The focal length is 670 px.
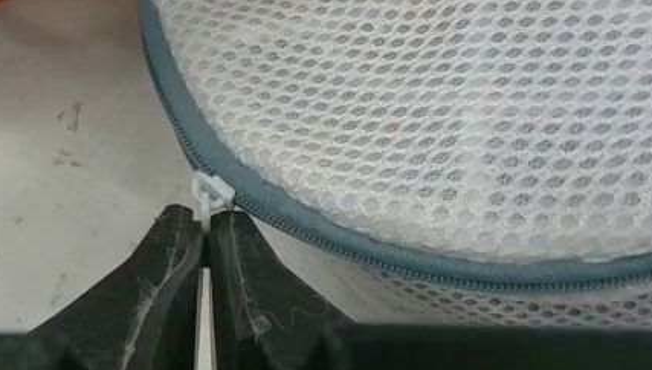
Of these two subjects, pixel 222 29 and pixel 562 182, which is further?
pixel 222 29

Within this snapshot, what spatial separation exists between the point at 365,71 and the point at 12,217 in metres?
0.199

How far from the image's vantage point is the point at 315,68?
14.4 cm

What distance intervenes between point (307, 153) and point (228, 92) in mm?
23

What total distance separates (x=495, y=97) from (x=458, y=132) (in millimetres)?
10

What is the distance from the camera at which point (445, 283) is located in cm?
13.0

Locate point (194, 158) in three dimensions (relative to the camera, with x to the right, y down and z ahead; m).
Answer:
(-0.028, -0.006, 0.139)

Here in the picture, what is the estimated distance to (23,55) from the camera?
30.3 cm

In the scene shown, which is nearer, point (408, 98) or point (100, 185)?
point (408, 98)

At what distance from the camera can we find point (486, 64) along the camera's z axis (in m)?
0.139

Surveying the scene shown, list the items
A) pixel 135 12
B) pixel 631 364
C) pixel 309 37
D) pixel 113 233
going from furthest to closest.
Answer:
pixel 135 12 → pixel 113 233 → pixel 309 37 → pixel 631 364

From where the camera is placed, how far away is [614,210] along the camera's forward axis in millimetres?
125

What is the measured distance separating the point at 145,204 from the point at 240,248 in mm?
168

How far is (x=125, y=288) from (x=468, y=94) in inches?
3.10

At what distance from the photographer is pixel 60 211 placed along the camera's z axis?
27.3 centimetres

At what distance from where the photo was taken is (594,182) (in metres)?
0.127

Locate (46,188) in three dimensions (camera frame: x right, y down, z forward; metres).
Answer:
(-0.123, 0.002, 0.277)

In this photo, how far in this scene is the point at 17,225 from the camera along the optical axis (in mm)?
273

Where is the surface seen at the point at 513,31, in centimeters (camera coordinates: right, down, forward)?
(3.7, -3.1, 14.0)

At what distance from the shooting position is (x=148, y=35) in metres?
0.149

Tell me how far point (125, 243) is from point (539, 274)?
18.5 cm

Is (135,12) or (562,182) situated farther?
(135,12)

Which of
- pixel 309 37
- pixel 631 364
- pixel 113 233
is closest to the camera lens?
pixel 631 364
